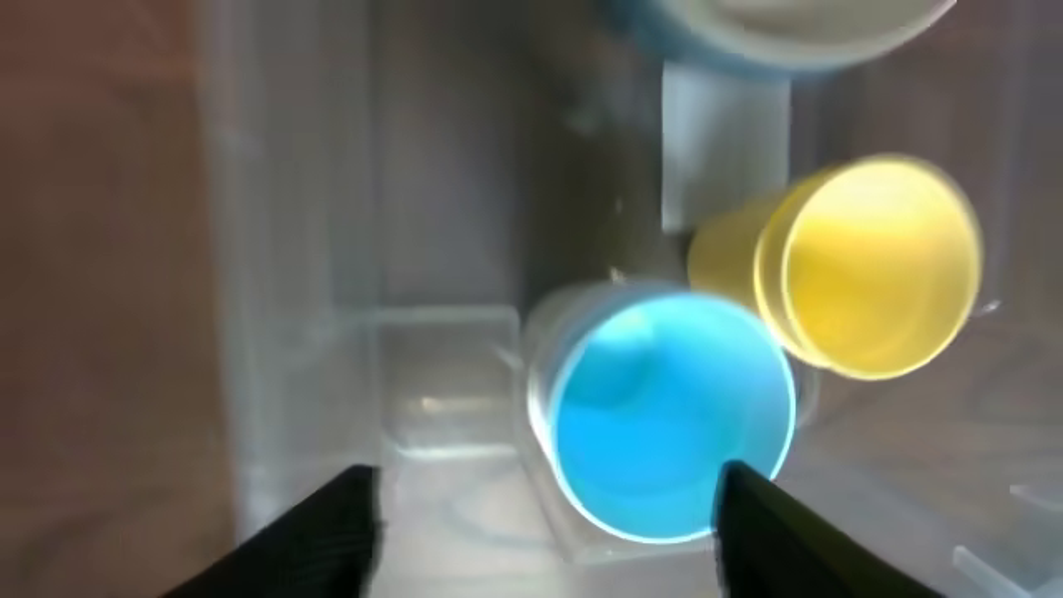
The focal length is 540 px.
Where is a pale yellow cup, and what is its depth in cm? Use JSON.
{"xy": [847, 258], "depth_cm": 24.2}
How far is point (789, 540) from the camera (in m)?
0.068
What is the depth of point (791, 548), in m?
0.067
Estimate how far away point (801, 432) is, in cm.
31.2
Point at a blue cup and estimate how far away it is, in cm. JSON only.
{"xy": [670, 404], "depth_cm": 23.6}
